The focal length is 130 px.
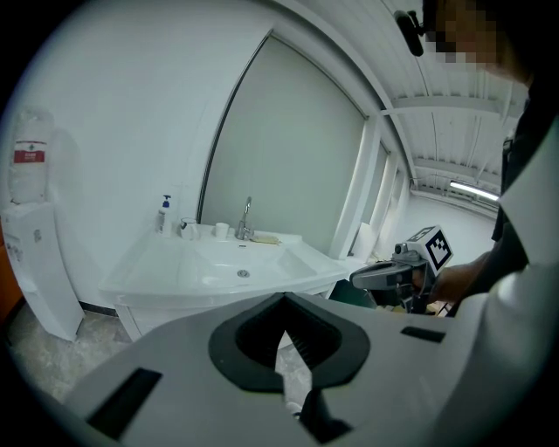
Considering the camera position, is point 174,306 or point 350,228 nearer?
point 174,306

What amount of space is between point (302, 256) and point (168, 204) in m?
0.783

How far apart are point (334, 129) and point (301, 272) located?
1446 mm

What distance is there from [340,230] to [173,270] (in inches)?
68.03

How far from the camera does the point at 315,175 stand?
1.222 metres

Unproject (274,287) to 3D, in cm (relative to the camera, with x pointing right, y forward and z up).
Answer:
(-2.2, 41.2, -20.8)

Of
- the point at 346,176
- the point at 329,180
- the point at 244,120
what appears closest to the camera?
the point at 244,120

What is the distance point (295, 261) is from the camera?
780 millimetres

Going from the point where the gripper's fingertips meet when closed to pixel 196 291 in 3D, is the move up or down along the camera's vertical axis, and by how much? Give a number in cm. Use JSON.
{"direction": "down", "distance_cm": 12.4}

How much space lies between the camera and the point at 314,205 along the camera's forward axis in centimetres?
133.3

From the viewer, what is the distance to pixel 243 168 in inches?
34.00

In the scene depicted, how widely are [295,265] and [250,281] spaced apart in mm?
277

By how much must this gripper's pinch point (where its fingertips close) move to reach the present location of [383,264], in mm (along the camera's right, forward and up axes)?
(198, 112, -26)

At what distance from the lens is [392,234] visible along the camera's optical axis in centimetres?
273.6

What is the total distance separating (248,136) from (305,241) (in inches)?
44.13

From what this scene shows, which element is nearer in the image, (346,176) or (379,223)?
(346,176)

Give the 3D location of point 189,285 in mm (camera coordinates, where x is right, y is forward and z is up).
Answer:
(-316, 381, -209)

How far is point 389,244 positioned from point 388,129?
2705mm

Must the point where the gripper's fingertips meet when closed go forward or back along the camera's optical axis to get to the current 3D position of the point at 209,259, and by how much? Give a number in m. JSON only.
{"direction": "forward", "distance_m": 0.514}

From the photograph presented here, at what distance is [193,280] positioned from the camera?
42.3 cm

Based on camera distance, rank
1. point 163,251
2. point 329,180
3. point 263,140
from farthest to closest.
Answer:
point 329,180, point 263,140, point 163,251

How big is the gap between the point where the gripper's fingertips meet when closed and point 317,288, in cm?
60.1

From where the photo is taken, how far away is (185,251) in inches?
19.85

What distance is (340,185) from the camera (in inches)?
57.71

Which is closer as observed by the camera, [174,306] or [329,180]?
[174,306]

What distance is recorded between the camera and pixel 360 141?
1.455m

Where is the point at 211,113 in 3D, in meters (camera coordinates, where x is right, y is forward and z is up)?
(-0.369, 0.529, 0.590)
